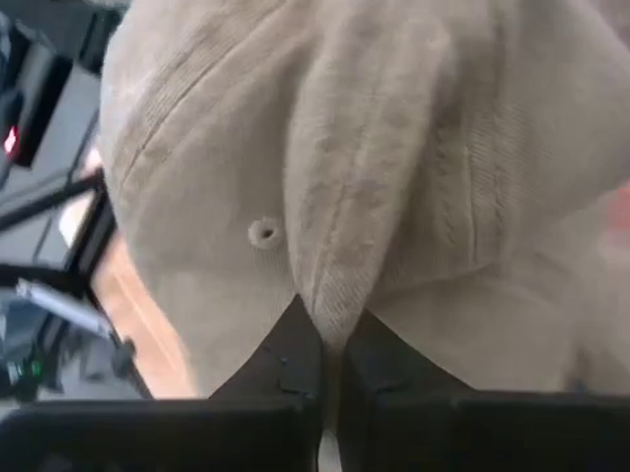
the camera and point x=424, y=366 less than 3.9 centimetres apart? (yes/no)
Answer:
no
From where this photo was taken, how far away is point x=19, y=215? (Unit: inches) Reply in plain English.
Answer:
The camera sees point x=19, y=215 at a depth of 22.5 inches.
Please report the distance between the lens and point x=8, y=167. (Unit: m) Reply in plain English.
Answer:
Looking through the camera, point x=8, y=167 is about 0.844 metres away.
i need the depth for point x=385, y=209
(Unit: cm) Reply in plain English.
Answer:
Relative to the camera, point x=385, y=209 sits at a depth of 9.2 centimetres.
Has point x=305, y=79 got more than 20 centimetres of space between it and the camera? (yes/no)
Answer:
no
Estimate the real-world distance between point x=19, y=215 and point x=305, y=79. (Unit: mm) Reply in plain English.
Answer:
Between point x=19, y=215 and point x=305, y=79, the distance is 632 millimetres.
